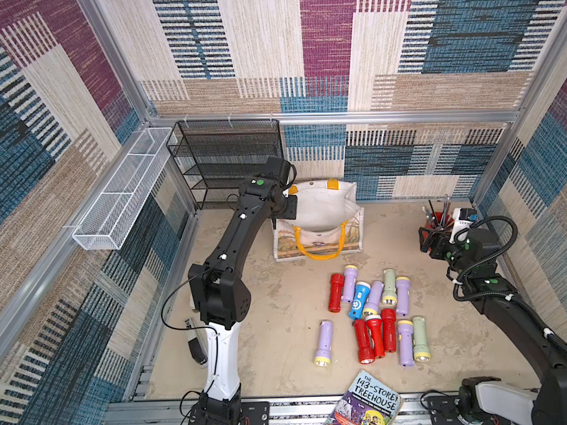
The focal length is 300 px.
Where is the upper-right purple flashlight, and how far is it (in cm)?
(403, 283), 95.3 cm
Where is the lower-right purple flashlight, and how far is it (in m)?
(406, 332), 0.862 m
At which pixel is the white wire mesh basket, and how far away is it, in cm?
(142, 165), 87.0 cm
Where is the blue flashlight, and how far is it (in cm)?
(361, 296), 92.6 cm
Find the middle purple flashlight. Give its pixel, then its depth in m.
(371, 307), 0.902 m
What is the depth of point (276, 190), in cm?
65.6
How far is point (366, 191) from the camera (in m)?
1.242
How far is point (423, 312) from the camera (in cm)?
93.1
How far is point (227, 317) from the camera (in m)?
0.568
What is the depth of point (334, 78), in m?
0.876
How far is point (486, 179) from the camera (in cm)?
117.0
